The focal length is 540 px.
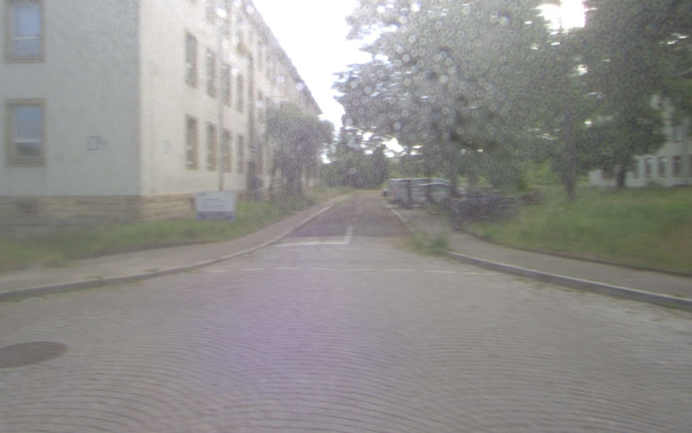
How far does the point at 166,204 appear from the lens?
65.2 ft

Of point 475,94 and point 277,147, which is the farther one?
point 277,147

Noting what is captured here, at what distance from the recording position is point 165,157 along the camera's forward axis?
19.8m

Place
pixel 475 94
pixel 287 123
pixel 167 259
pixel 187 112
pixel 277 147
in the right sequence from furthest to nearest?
pixel 277 147 > pixel 287 123 > pixel 475 94 > pixel 187 112 > pixel 167 259

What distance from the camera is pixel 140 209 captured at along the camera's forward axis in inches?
700

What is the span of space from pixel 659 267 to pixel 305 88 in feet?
174

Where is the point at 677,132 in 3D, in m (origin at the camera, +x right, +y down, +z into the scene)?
(35.14, -8.67, 59.95)

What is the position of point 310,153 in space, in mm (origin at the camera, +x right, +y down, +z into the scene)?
(-2522, -4123, 36695)

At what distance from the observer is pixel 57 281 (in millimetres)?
8362

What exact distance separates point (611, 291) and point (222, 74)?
2281 cm

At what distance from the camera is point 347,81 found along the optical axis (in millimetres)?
25572

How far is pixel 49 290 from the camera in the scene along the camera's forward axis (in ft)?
26.6

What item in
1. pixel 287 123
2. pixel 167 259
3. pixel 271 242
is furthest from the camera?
pixel 287 123

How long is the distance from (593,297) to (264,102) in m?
33.4

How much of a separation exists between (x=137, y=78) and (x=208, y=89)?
24.9 feet

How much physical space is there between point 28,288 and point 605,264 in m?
9.75

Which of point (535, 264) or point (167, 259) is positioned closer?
point (535, 264)

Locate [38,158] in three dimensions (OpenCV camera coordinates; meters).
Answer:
(-10.74, -1.93, 17.99)

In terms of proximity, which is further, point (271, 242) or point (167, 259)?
point (271, 242)

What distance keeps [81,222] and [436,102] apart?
17600 mm

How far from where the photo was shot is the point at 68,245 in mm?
15515

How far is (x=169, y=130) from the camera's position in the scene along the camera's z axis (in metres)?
20.2

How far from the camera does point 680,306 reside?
7398mm
